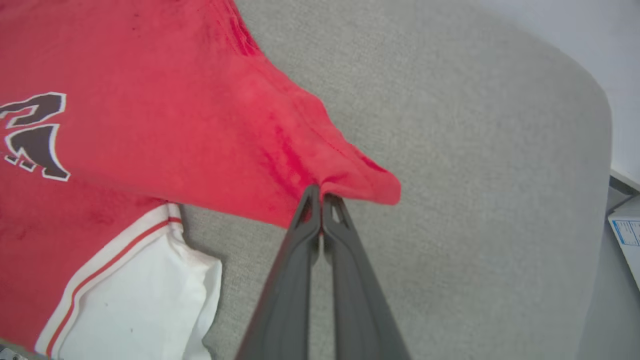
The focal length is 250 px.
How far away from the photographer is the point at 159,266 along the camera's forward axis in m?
0.173

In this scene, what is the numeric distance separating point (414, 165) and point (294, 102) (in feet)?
0.382

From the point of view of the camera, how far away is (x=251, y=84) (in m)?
0.192

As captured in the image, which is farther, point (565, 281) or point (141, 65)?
point (565, 281)

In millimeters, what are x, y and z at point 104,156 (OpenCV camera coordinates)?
(-160, -14, 178)

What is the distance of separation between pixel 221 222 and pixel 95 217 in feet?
0.308

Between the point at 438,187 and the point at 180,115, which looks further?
the point at 438,187

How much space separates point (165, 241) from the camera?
0.175m

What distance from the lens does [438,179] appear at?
0.706 ft

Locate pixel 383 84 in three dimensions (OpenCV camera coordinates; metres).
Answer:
(0.061, -0.085, 0.227)

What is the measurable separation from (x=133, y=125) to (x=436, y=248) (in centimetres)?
26.4

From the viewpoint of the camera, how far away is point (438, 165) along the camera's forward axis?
0.714ft

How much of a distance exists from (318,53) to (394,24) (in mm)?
92

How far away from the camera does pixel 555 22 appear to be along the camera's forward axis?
35.8 centimetres

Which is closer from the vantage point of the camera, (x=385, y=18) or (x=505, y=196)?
(x=505, y=196)

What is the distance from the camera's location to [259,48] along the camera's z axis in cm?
21.3

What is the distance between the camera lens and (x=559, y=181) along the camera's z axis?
23.7 centimetres
